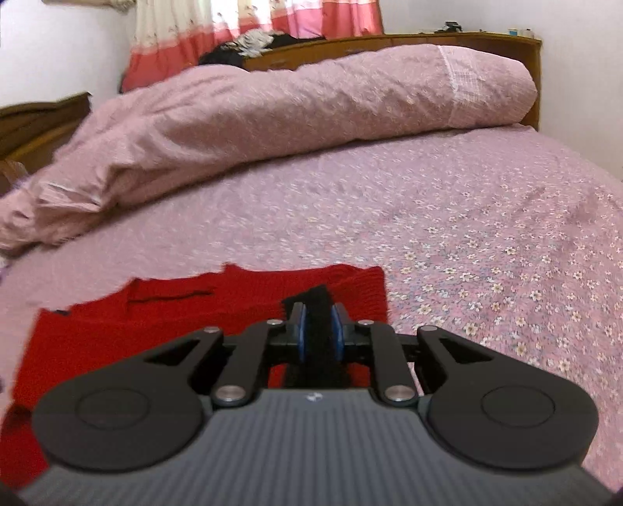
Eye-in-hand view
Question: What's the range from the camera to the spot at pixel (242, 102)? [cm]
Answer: Roughly 48.3 cm.

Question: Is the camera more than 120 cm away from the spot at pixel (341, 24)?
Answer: Yes.

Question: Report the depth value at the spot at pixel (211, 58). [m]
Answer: Roughly 1.833 m from the viewpoint.

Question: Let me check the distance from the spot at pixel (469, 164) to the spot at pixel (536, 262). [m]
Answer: approx 0.243 m

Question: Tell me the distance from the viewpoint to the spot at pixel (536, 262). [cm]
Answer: I'd estimate 21.8 cm.

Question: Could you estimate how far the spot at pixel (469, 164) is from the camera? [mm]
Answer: About 410 mm from the camera.

